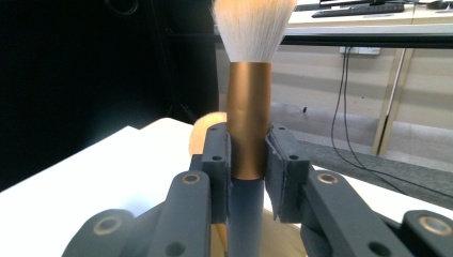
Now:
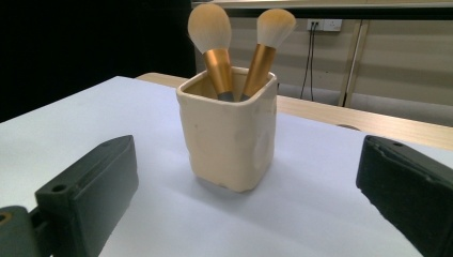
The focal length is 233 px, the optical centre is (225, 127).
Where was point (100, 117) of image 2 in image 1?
[99, 195]
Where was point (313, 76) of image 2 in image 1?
[347, 101]
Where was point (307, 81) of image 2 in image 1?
[340, 107]
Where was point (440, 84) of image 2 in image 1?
out of view
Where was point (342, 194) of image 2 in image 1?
out of view
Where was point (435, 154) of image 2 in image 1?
out of view
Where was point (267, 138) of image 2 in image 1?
out of view
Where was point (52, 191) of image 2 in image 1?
on the gripper
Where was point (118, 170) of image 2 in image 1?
on the gripper
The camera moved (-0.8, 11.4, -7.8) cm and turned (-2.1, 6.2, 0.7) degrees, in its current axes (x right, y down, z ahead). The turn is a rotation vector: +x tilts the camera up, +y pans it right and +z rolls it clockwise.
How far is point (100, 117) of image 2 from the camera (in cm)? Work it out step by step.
Match in image 1: (99, 195)
Lens distortion: small
Corrected for the turn = (99, 195) rotated by (2.1, -6.2, -0.7) degrees = (67, 192)
Disparity in y = 192 - 117 = 75 px
Pixels from centre = 192 - 127 = 65 px
Depth = (focal length * move down - pixels from centre * move ahead) / disparity = (233 * 11.4 - 65 * (-7.8)) / 75 = (2656.2 - (-507)) / 75 = 3163.2 / 75 = 42.2 cm
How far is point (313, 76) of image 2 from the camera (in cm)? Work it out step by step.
Match in image 1: (347, 101)
Lens distortion: small
Corrected for the turn = (347, 101) rotated by (2.1, -6.2, -0.7) degrees = (317, 93)
Disparity in y = 93 - 76 = 17 px
Pixels from centre = 93 - 127 = -34 px
Depth = (focal length * move down - pixels from centre * move ahead) / disparity = (233 * 11.4 - (-34) * (-7.8)) / 17 = (2656.2 - 265.2) / 17 = 2391 / 17 = 140.6 cm
